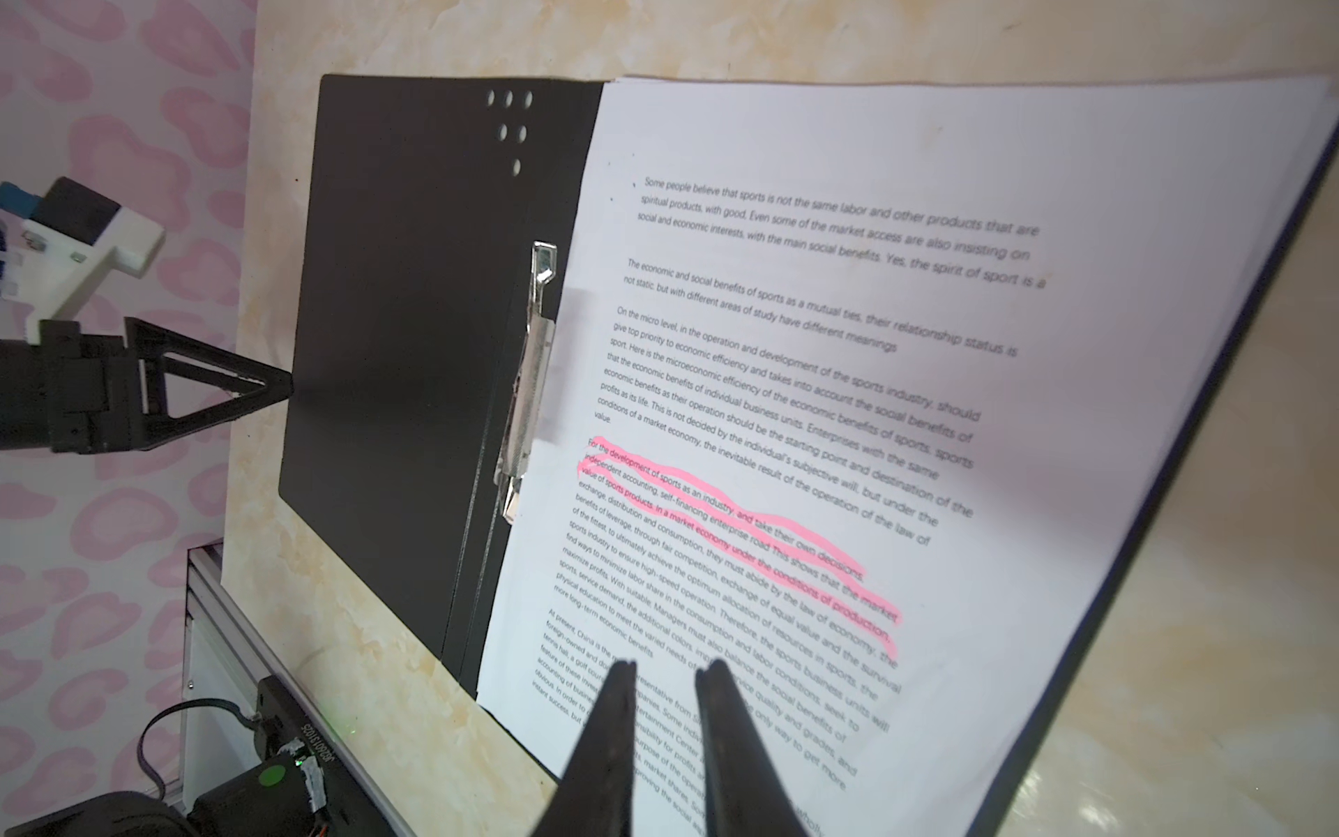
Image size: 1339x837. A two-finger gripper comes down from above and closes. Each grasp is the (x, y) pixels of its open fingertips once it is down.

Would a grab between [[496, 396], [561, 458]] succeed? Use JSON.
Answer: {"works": true}

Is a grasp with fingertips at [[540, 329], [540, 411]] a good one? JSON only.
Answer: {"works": false, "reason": "too_narrow"}

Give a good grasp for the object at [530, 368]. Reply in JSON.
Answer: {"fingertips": [[516, 363], [562, 384]]}

